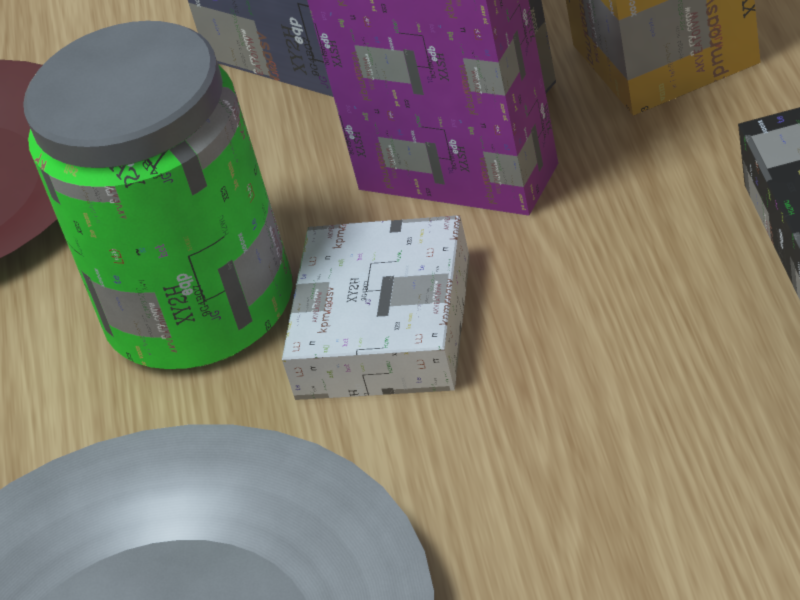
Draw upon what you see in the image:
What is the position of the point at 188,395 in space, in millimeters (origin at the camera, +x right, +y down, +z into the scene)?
(-92, 42, 917)

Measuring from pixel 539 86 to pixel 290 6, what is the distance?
14.6 cm

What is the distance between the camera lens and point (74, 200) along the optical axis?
2.831 feet

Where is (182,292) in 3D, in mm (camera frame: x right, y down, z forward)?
(-92, -3, 891)

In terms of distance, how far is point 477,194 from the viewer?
962mm

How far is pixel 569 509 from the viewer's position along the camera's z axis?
82.9 centimetres

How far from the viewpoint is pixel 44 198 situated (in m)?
1.019

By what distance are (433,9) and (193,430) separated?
204 mm

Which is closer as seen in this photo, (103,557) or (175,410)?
(103,557)

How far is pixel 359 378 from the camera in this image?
0.887m

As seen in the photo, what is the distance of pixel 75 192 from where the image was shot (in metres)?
0.859

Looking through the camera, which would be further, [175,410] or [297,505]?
[175,410]

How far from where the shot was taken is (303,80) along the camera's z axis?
1.055 metres

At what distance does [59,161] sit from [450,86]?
6.92 inches

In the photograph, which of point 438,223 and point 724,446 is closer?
point 724,446

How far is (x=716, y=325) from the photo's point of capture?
2.906ft

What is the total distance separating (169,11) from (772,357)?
16.72 inches
